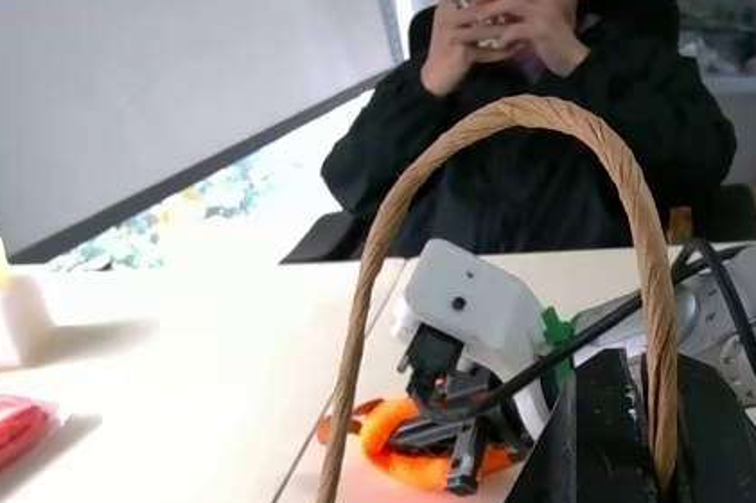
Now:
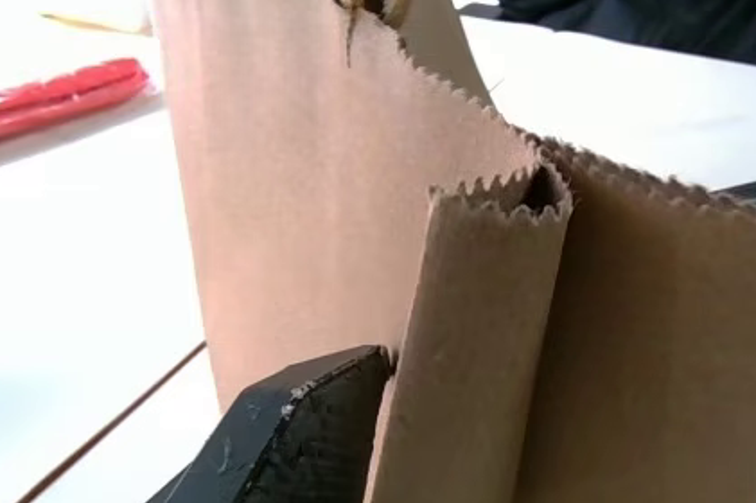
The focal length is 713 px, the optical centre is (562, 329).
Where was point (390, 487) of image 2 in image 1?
out of view
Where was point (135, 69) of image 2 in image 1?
[34, 416]
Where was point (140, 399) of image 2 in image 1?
out of view
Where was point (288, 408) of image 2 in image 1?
on the gripper
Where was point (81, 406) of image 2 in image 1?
out of view
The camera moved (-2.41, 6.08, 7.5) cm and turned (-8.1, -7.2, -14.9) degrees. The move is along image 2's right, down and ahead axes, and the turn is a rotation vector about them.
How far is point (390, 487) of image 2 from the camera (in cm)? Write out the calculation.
In image 1: out of view, so can't triangulate
Depth by eye ~ 7.9 cm
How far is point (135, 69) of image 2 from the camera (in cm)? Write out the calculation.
In image 1: (34, 416)
Lens distortion: too large to triangulate
Depth by eye ~ 41.0 cm
